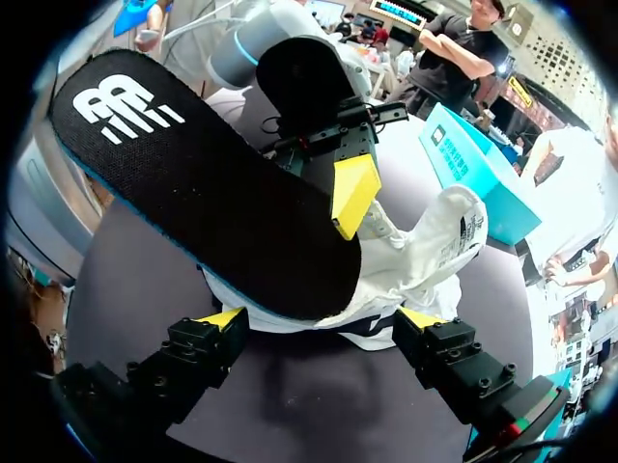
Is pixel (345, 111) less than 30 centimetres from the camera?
Yes.
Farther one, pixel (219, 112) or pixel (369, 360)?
Pixel (219, 112).
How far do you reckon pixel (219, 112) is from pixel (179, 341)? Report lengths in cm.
~49.9 centimetres.
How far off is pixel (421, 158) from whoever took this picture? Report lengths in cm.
~46.9 centimetres.
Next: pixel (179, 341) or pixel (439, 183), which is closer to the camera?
Pixel (179, 341).
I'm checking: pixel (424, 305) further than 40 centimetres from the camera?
No.
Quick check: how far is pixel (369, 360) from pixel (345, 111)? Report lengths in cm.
~24.2 centimetres.
